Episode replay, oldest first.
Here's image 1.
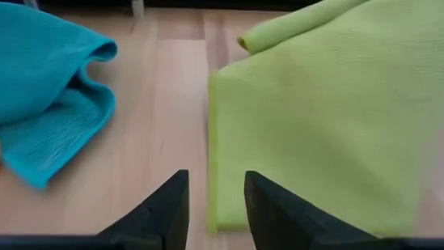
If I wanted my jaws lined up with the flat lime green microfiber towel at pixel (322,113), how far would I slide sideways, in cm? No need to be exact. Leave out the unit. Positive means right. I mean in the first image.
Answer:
7
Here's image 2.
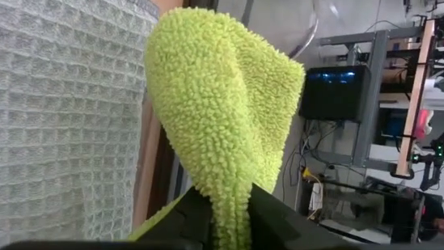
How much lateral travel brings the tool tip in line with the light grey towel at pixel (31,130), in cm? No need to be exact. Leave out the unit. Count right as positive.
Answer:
-9
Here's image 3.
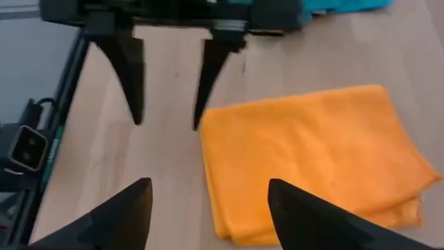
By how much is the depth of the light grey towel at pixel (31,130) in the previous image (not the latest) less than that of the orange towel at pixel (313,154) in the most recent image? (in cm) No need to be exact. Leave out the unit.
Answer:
14
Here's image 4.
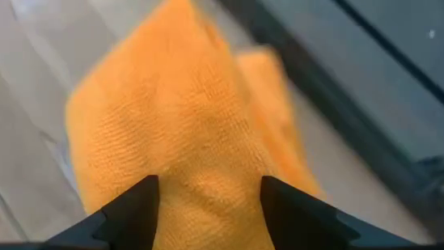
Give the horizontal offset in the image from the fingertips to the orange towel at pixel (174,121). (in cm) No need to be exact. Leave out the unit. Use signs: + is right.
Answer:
-2
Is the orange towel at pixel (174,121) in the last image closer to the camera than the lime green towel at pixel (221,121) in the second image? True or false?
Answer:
false
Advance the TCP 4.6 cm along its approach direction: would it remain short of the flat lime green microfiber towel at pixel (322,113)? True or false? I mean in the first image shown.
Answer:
true
